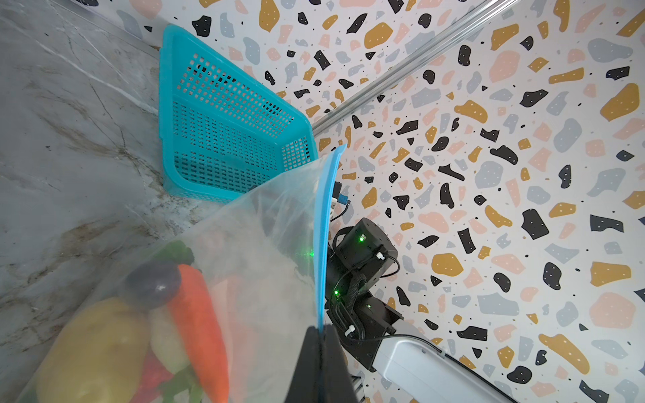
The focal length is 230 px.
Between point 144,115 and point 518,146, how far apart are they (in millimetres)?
746

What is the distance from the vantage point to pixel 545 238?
47.2 cm

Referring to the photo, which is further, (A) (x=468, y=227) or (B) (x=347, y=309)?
(A) (x=468, y=227)

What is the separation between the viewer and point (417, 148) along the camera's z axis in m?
0.615

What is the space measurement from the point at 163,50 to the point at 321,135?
51.5cm

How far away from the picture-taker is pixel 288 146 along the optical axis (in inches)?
24.57

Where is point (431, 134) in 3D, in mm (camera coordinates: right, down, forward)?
(298, -192, 597)

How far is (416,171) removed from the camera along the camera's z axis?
61.2 centimetres

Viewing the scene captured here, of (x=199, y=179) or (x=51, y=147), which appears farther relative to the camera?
(x=199, y=179)

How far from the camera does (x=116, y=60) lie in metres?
0.370

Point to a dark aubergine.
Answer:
(153, 284)

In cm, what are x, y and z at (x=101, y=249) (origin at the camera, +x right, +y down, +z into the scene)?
(-27.8, 4.3, 29.1)

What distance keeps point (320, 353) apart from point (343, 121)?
0.740 m

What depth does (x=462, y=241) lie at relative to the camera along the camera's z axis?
0.549 metres

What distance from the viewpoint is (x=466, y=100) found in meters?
0.555

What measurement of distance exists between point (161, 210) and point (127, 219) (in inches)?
1.78

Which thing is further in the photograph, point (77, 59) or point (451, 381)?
point (77, 59)

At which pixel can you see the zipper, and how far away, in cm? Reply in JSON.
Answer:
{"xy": [323, 244], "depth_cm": 10.7}

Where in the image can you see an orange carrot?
[199, 324]

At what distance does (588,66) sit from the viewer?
1.465 feet

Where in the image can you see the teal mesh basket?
(227, 140)
